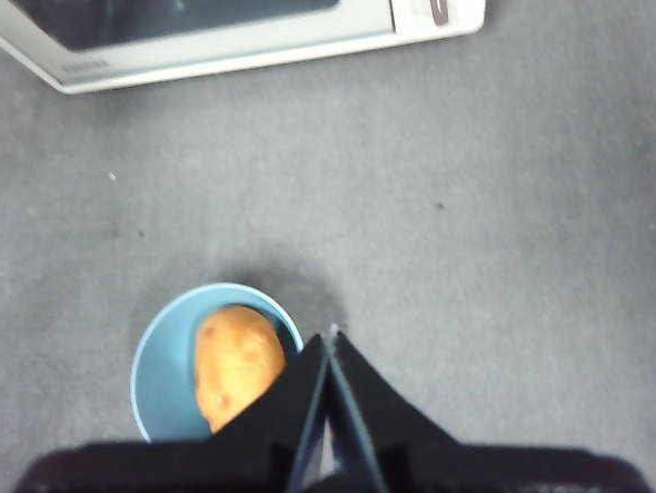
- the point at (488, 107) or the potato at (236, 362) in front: The potato at (236, 362).
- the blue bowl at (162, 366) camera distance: 35.3 centimetres.
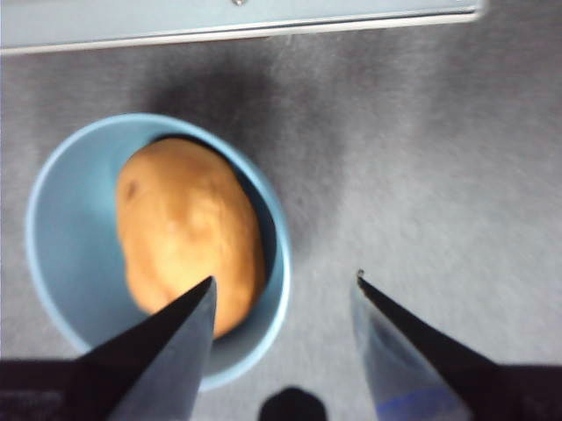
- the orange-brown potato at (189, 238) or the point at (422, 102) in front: The orange-brown potato at (189, 238).
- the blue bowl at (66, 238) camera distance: 18.9 centimetres.
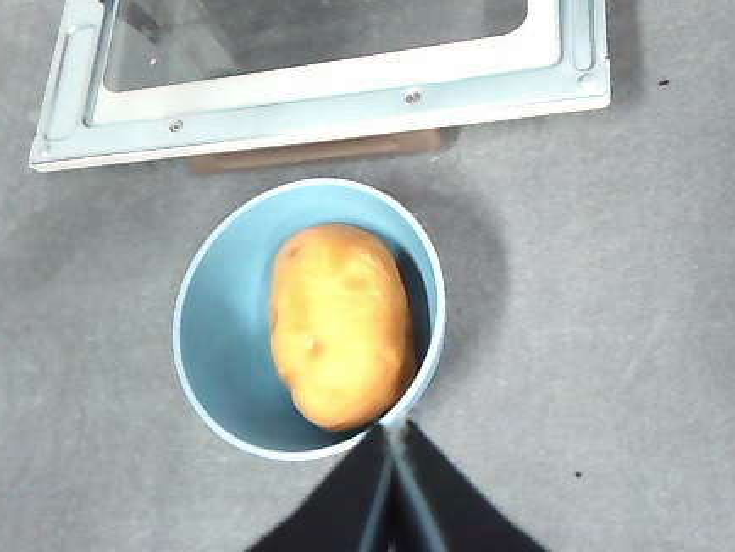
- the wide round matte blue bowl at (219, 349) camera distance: 34.3 centimetres.
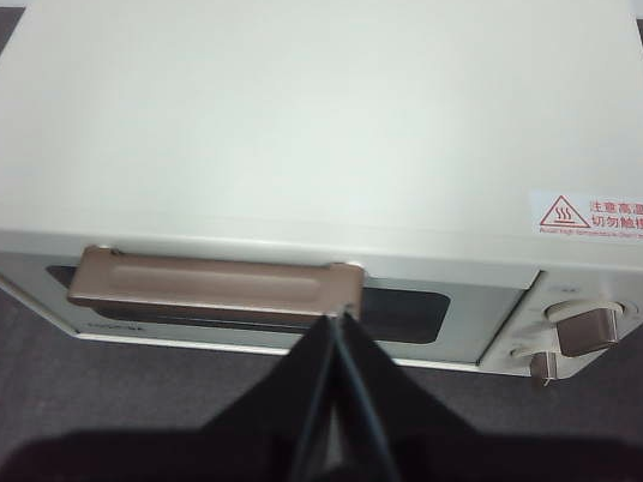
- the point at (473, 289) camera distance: 26.3 centimetres.
